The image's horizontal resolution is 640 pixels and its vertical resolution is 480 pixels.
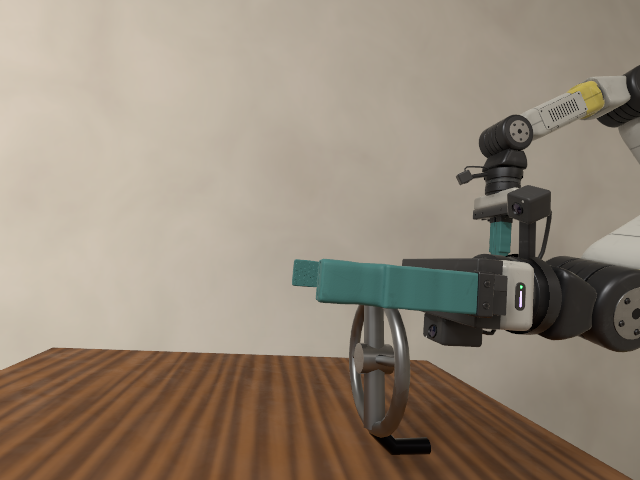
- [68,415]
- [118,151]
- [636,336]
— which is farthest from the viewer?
[118,151]

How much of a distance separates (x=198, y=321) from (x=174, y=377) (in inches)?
19.04

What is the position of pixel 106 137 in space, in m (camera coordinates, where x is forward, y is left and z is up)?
(0.996, 0.668, 0.321)

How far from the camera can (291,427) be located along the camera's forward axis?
42.3cm

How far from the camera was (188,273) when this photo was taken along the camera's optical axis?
1021 mm

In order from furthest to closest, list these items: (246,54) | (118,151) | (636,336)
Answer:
(246,54) > (118,151) > (636,336)

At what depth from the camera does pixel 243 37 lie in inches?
43.50

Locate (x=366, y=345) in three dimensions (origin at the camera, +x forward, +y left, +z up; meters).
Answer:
(0.348, -0.051, -0.115)

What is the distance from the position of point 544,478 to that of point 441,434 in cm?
11.8

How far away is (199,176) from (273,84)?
416 millimetres

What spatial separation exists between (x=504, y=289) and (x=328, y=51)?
1.21 m

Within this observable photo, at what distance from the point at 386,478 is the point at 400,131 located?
1121 millimetres

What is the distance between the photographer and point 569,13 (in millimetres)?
1415

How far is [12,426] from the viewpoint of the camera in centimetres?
36.7

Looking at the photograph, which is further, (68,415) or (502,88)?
(502,88)

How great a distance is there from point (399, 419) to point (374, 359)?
6.3 cm

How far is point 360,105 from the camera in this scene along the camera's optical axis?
46.46 inches

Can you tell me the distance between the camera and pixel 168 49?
1050 millimetres

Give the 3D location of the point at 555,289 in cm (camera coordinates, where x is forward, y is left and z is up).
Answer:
(24.9, -18.4, -3.9)

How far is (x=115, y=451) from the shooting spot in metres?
0.34

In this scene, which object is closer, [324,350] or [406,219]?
[324,350]

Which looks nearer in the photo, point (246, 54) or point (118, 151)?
point (118, 151)

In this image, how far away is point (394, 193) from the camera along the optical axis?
46.73 inches
